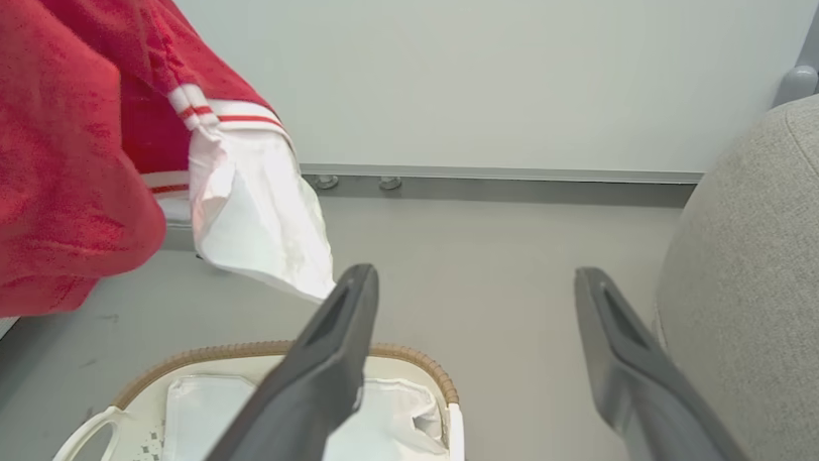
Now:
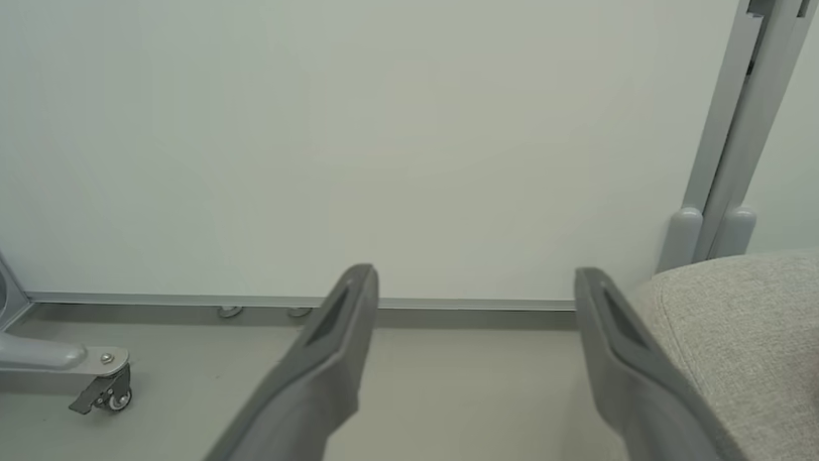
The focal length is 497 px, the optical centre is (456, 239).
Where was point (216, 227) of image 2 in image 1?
[316, 94]
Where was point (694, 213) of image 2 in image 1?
[809, 72]
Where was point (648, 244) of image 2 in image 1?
[753, 110]
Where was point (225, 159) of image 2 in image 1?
[325, 22]
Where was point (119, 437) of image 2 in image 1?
[240, 286]
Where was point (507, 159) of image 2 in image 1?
[610, 13]
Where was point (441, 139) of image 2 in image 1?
out of view
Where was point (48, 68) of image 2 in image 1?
out of view
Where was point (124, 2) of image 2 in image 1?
out of view
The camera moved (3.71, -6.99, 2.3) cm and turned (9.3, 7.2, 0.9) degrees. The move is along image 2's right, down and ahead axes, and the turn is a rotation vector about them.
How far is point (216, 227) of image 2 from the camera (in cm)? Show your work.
Match in image 1: (316, 94)
Lens distortion: small
Corrected for the turn = (316, 94) rotated by (-9.3, -7.2, -0.9) degrees = (250, 177)
Disparity in y = 177 − 227 = -50 px
Pixels from centre = 177 − 239 = -62 px
Depth = (focal length × move down − pixels from centre × move ahead) ÷ disparity = (497 × (-6.99) − (-62) × 2.3) ÷ (-50) = (-3474.03 − (-142.6)) ÷ (-50) = -3331.43 ÷ (-50) = 66.6 cm
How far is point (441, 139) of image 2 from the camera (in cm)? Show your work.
Match in image 1: out of view, so can't triangulate
Depth ≈ 57.7 cm
